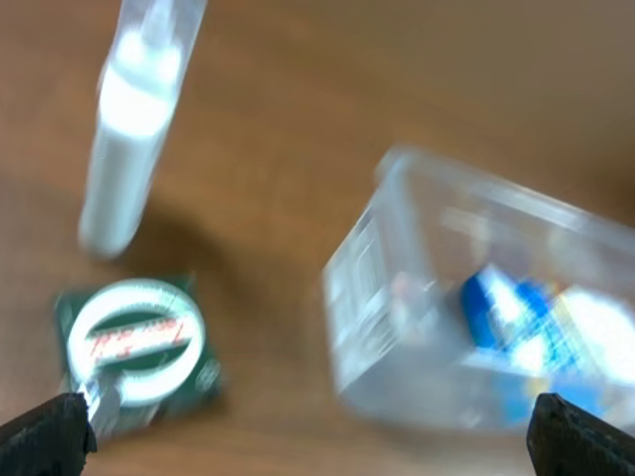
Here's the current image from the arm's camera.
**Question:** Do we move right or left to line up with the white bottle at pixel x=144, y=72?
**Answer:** left

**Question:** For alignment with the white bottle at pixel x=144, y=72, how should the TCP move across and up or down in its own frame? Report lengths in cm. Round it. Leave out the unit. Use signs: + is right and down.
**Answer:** (-7, -6)

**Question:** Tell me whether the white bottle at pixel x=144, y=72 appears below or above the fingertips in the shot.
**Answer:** above

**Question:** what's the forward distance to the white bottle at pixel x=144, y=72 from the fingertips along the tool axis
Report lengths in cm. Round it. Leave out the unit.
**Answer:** 13

